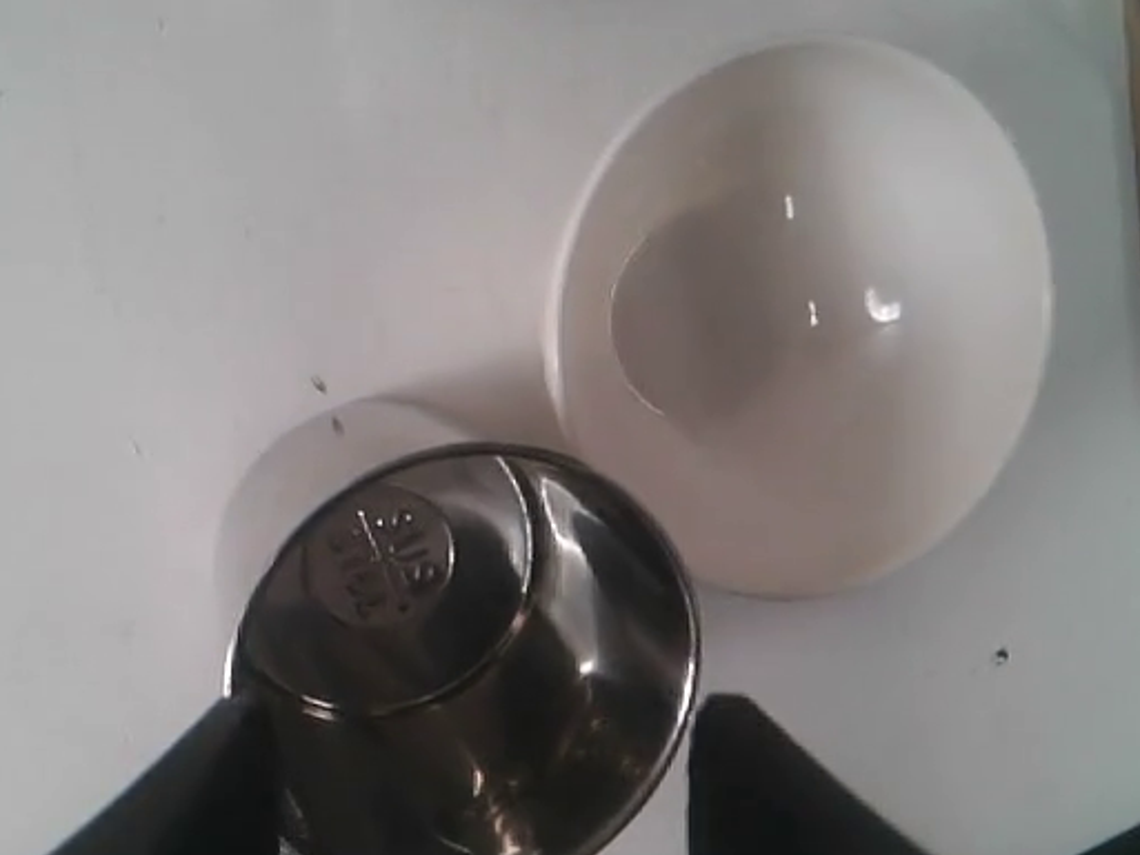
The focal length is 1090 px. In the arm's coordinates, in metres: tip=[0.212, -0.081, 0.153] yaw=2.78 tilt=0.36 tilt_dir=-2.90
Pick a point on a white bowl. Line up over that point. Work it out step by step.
White bowl: pixel (801, 316)
Spot straight below the gripper: (304, 534)
Gap right in the image: about 0.123 m
Gap up in the image: about 0.049 m
Image right, in the arm's axes = (cos(yaw), sin(yaw)) = (cos(2.78), sin(2.78)) = (-0.935, 0.354)
Image up, in the arm's axes = (-sin(yaw), cos(yaw)) = (-0.354, -0.935)
Move = gap right * image right + gap up * image up = 0.123 * (-0.935, 0.354) + 0.049 * (-0.354, -0.935) = (-0.132, -0.002) m
Goal = tip + move = (0.212, -0.081) + (-0.132, -0.002) = (0.080, -0.083) m
Length of the move = sqrt((-0.132)^2 + (-0.002)^2) = 0.132 m
Lined up before moving (within 0.02 m)? 0.132 >= 0.02, so no
